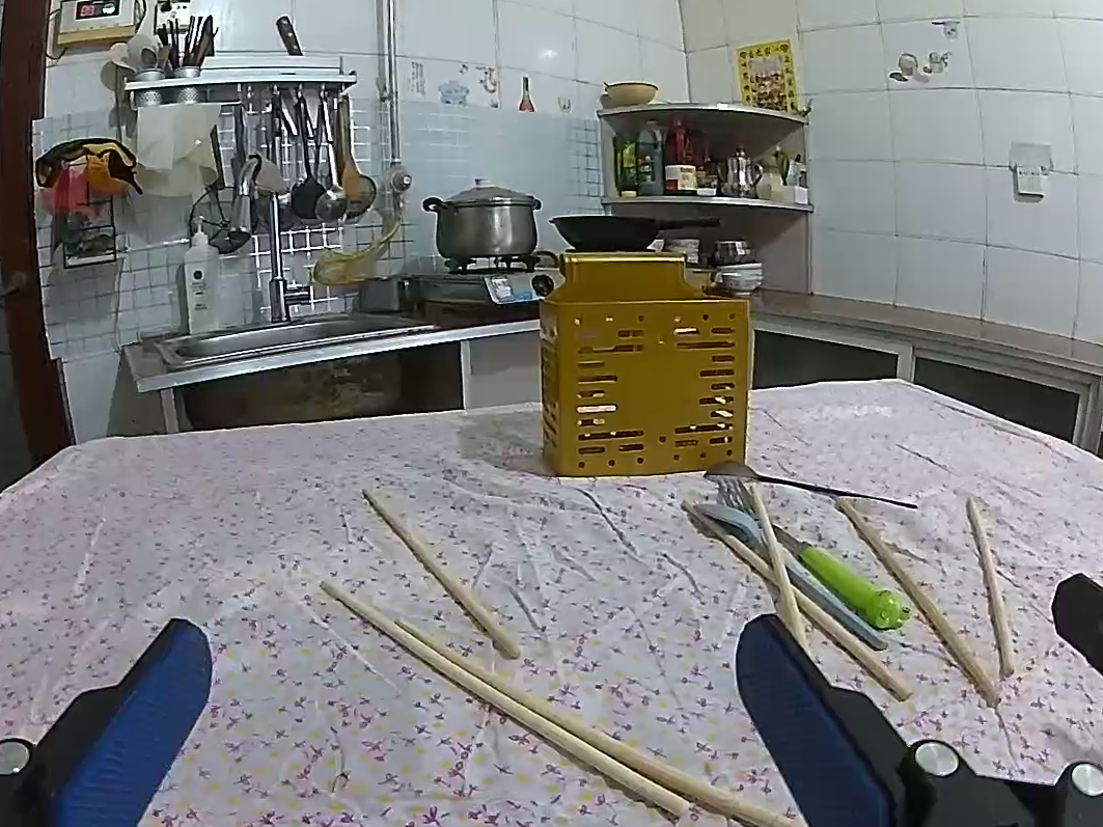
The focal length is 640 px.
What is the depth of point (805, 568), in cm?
32.4
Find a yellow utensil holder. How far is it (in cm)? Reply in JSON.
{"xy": [645, 362], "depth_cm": 45.5}
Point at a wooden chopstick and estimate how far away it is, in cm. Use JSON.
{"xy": [368, 615], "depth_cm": 30.7}
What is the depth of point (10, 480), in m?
1.353
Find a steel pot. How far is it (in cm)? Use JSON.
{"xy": [484, 222], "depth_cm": 145.3}
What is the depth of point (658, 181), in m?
2.019
